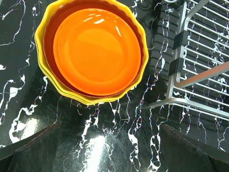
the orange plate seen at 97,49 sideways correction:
2.7 centimetres left.
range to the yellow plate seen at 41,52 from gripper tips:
19.2 centimetres.
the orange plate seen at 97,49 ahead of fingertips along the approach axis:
18.6 centimetres.
